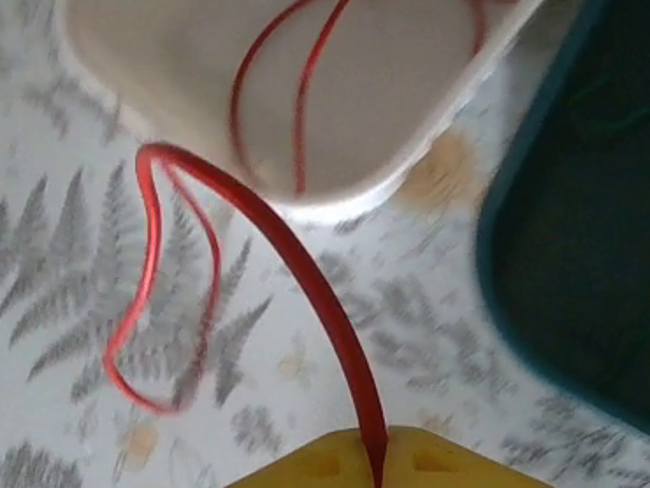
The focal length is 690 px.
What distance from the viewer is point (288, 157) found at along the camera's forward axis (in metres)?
0.306

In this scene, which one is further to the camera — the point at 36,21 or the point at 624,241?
the point at 36,21

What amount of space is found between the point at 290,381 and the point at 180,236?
0.081 meters

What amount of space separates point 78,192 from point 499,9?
211mm

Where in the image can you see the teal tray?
(510, 225)

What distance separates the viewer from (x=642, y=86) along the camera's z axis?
287 millimetres

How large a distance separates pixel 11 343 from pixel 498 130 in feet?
0.763

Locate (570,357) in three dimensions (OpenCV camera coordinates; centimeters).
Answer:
(9.7, 4.5, 26.9)

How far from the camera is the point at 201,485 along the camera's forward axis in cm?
28.4

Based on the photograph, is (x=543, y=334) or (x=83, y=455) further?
(x=83, y=455)

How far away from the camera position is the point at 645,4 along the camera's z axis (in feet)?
0.954

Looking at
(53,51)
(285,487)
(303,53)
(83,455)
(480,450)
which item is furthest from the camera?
(53,51)

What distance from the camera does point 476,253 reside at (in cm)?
22.2

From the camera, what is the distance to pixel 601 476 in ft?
0.859

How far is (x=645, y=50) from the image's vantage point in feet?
0.949

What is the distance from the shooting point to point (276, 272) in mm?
298

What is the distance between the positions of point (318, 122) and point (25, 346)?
0.162 m

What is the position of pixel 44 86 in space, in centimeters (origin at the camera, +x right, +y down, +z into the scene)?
(-13.5, -7.6, 33.6)
